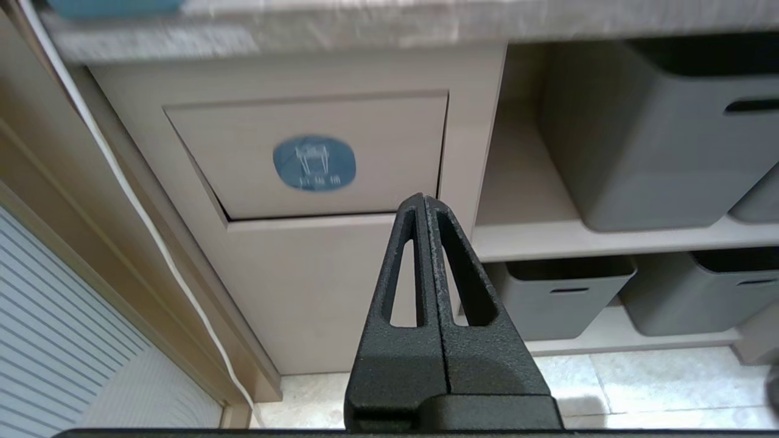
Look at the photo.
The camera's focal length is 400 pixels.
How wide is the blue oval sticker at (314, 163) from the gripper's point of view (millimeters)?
Around 100 mm, I'd say.

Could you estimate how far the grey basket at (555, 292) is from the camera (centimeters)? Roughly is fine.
Looks like 79 cm.

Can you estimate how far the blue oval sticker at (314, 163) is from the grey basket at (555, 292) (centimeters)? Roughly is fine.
My estimate is 56 cm.

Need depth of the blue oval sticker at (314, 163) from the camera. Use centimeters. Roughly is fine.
That's 49 cm.

